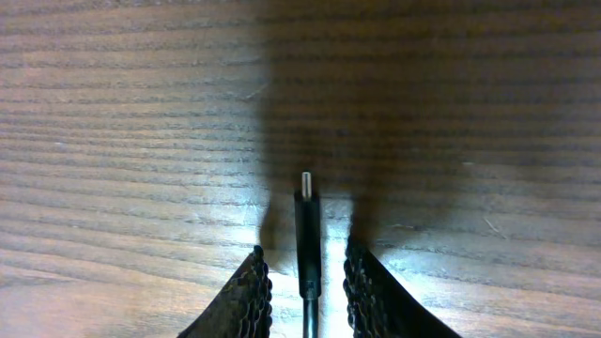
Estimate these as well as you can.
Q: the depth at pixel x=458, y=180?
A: Approx. 7.7 centimeters
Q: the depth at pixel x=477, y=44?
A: Approx. 6.4 centimeters
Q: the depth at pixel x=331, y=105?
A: Approx. 7.5 centimeters
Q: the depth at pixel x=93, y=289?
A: Approx. 12.3 centimeters
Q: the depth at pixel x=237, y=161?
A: Approx. 8.6 centimeters
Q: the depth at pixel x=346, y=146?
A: Approx. 7.9 centimeters
